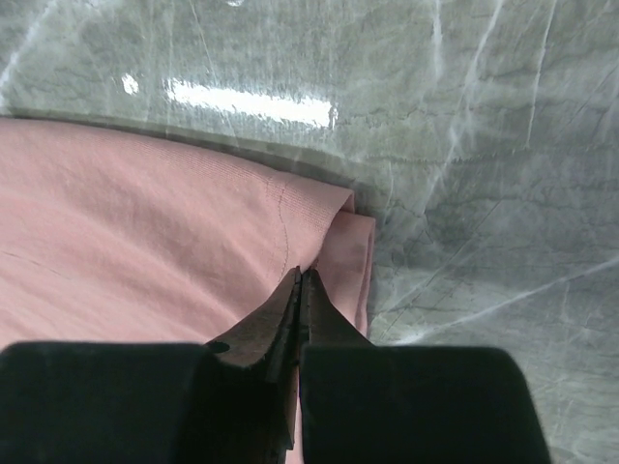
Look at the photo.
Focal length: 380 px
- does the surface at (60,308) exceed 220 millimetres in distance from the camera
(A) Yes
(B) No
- A
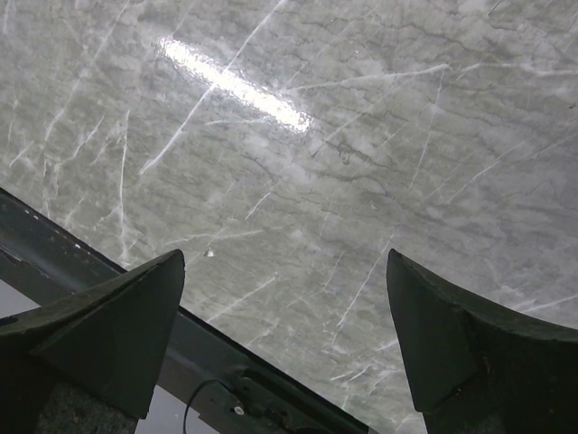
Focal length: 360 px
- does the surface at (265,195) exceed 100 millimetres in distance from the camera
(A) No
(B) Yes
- B
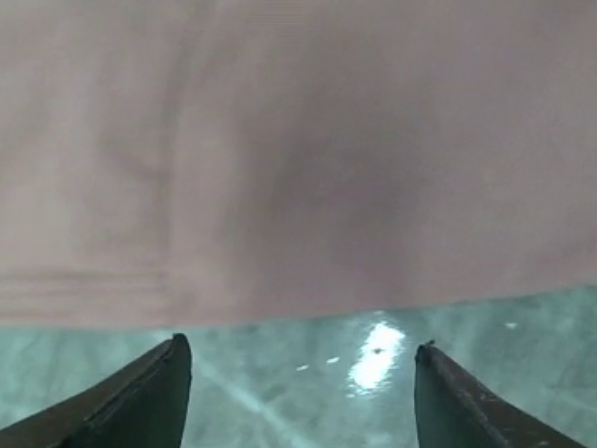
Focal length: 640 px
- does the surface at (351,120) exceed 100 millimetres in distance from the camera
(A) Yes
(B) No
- A
